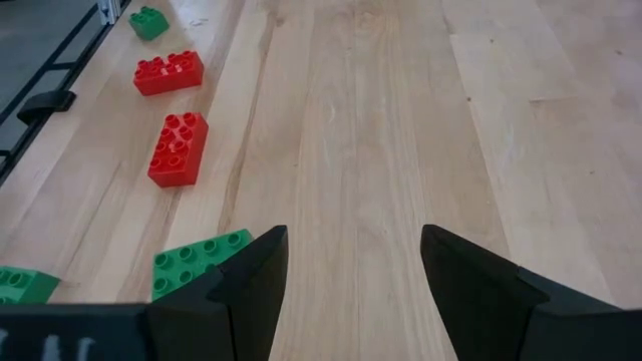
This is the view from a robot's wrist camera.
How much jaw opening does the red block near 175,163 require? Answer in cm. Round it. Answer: About 4 centimetres
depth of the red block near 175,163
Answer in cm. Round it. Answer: About 25 centimetres
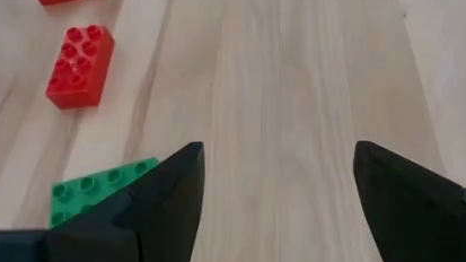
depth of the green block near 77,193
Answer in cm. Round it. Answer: About 20 centimetres
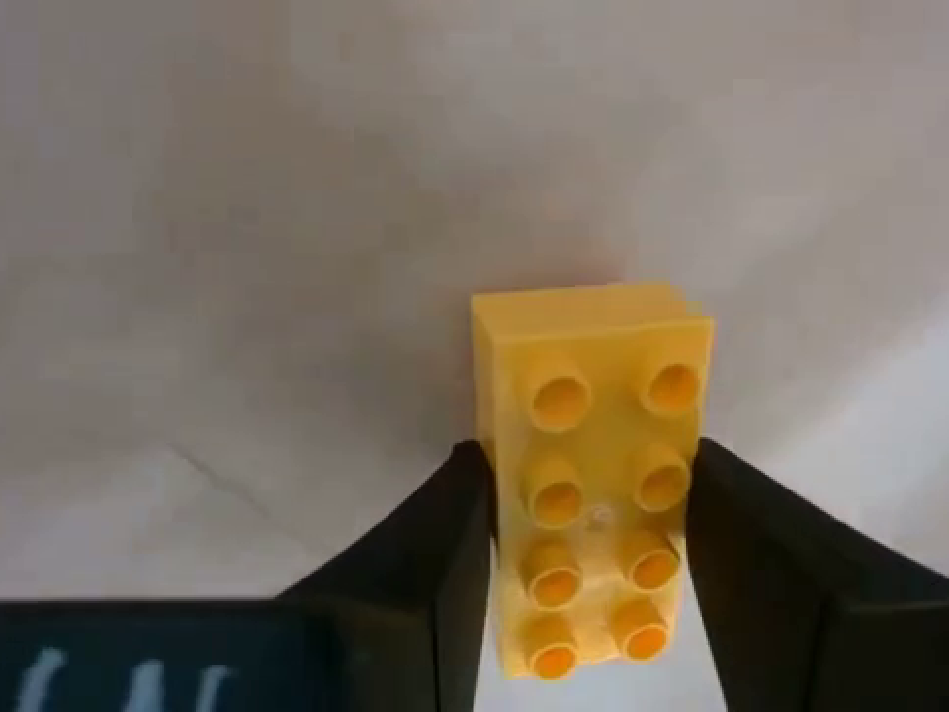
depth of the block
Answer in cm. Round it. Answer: About 9 centimetres
